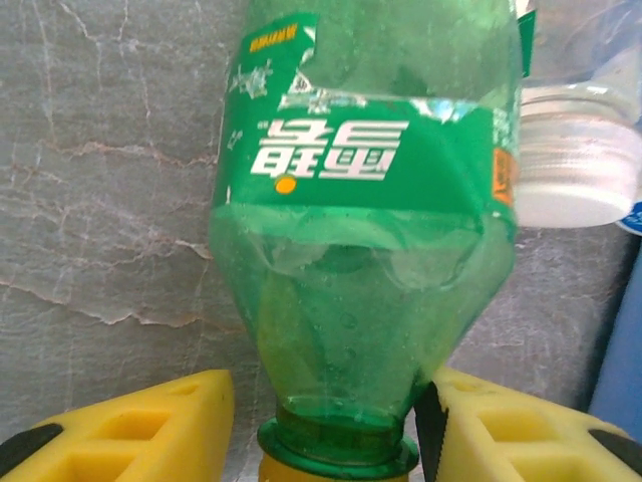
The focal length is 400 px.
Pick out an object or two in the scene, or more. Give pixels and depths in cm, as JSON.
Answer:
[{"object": "green bottle", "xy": [361, 201], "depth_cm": 6.5}]

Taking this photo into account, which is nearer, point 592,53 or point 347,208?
point 347,208

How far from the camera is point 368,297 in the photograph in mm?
66

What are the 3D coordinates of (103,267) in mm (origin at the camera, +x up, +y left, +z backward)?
(-6, 52, -97)

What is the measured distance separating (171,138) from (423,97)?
0.068m

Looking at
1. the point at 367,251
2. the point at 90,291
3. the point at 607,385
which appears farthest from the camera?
the point at 607,385

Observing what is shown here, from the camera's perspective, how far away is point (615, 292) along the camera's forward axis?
0.495ft

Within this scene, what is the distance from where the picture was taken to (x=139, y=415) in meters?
0.072

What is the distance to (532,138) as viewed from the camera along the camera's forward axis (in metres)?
0.093

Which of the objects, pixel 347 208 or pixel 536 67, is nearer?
pixel 347 208

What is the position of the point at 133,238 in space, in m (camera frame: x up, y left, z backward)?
(0.001, 0.046, -0.099)

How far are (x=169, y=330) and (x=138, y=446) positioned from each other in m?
0.042

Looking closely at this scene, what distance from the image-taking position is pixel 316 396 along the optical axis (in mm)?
75

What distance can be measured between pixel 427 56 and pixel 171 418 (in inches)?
3.08

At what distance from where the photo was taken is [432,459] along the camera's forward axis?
0.079 metres

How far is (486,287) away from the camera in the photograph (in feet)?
0.232

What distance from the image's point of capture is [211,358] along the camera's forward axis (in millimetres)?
103

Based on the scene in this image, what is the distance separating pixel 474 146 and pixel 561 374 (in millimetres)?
113
